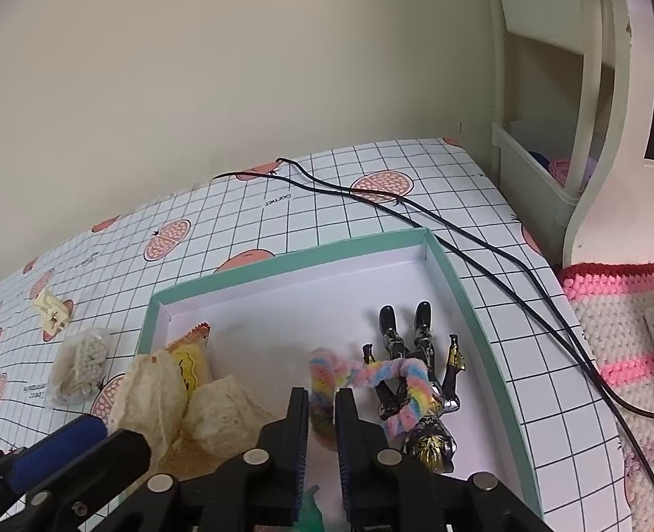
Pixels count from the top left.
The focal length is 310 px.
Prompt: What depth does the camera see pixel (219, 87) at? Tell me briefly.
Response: Pixel (219, 87) appears at a camera distance of 37.9 cm.

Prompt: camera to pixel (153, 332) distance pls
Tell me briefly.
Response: The camera is separated from pixel (153, 332) by 22.0 cm.

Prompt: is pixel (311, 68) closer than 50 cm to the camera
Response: yes

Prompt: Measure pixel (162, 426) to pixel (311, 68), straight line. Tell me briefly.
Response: As the crow flies, pixel (162, 426) to pixel (311, 68) is 43.6 cm.

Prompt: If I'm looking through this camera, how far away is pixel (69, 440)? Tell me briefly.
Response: From the lens, pixel (69, 440) is about 8.6 cm away.

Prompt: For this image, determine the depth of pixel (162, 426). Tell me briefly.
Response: In this image, the depth of pixel (162, 426) is roughly 11.2 cm.

